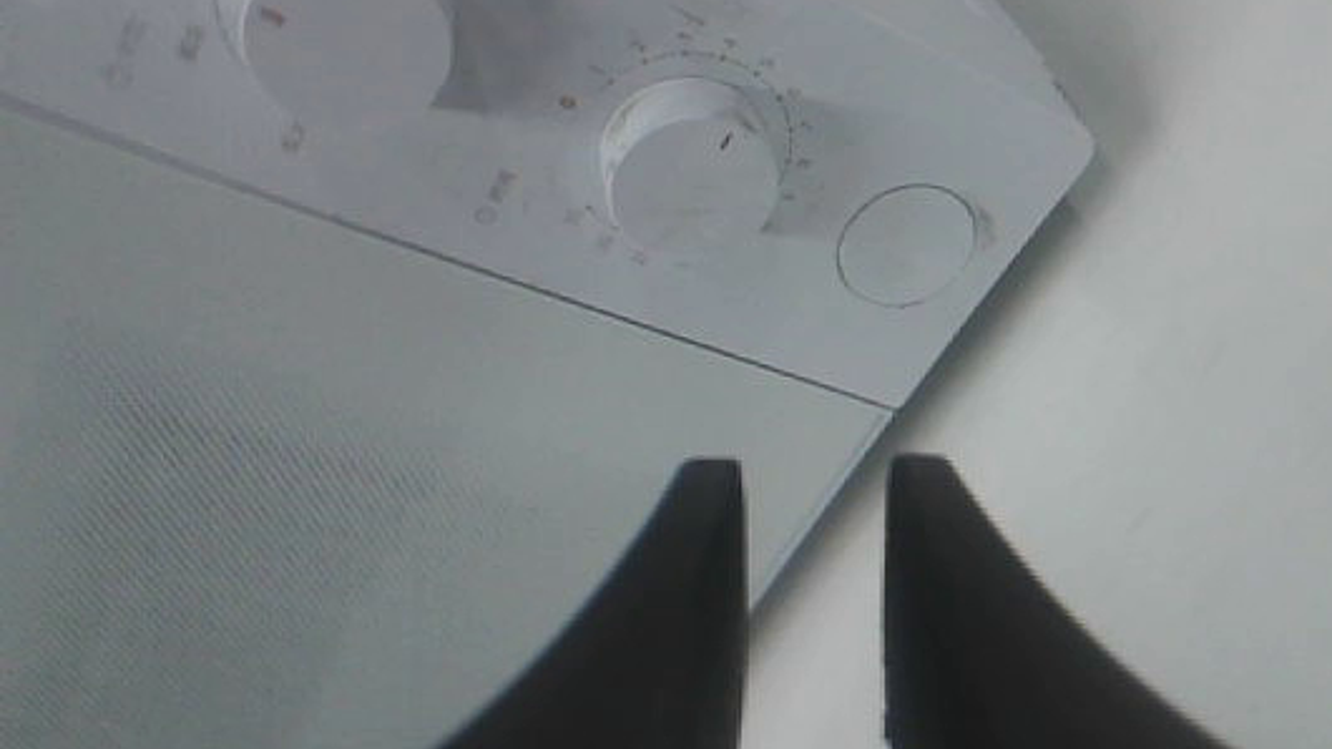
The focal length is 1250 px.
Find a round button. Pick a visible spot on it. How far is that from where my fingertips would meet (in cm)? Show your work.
Where the fingertips would meet: at (807, 546), depth ≈ 12.0 cm
Round button: at (908, 242), depth ≈ 30.4 cm
Forward = object depth - fingertip depth = 30.4 - 12.0 = 18.4 cm
Right of the fingertips ≈ 2.5 cm
Down from the fingertips ≈ -2.6 cm
Total distance = sqrt(forward^2 + right^2 + down^2) = sqrt(18.4^2 + 2.5^2 + (-2.6)^2) = 18.8 cm
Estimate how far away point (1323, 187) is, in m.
0.267
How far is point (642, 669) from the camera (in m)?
0.079
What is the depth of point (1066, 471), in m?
0.294
